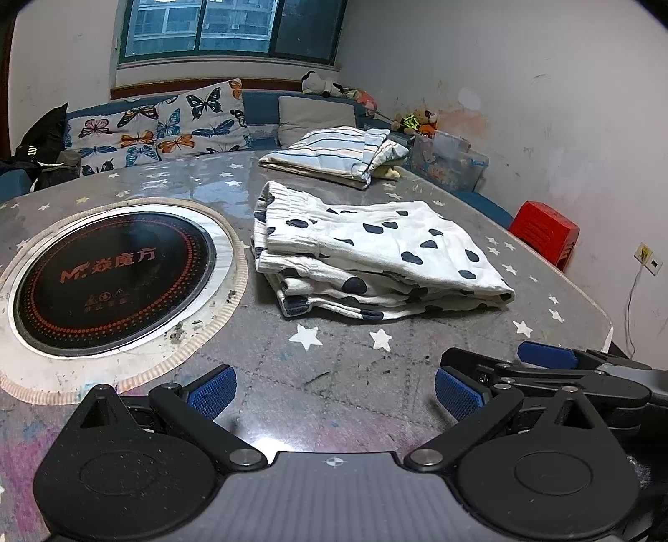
**From where the camera is, is the folded striped garment at [334, 154] the more distant one compared to the round black induction hob at [113, 284]?**
yes

**Tell me how far into the scene the grey star-patterned table at [342, 367] sits, measured from the camera. (in inches)**
roughly 8 inches

**How far is the folded striped garment at [334, 154] located from the surface at [570, 316]? (in inches)**
roughly 18 inches

**Depth of the surface at [570, 316] from the viewer? (in inches)**
roughly 13 inches

